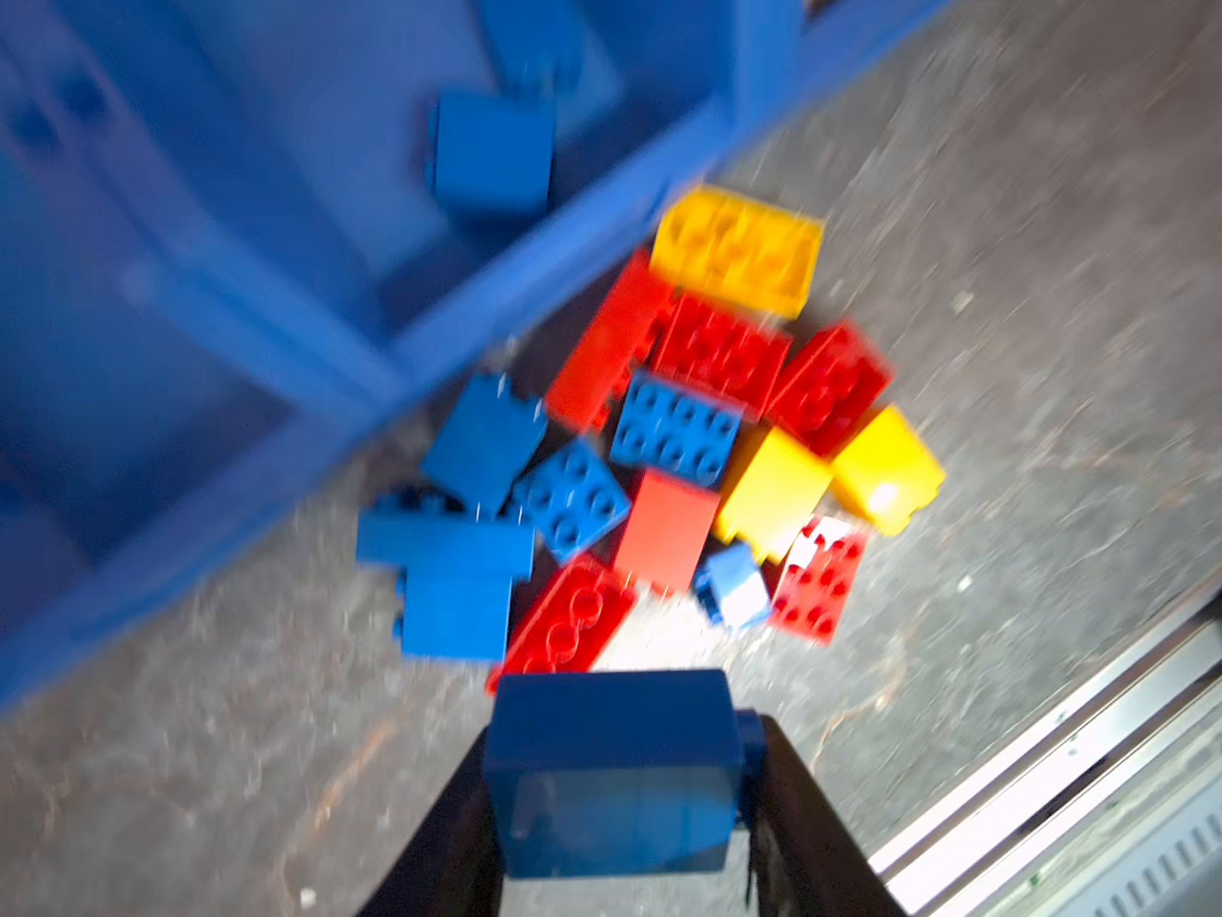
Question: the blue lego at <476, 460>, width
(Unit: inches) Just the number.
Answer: 1.3

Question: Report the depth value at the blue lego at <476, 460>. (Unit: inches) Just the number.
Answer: 7.4

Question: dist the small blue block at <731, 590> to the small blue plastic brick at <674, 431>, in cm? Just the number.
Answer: 6.3

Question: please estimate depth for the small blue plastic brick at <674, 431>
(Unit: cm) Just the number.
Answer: 20.8

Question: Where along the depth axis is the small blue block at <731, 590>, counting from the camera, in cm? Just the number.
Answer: 20.4

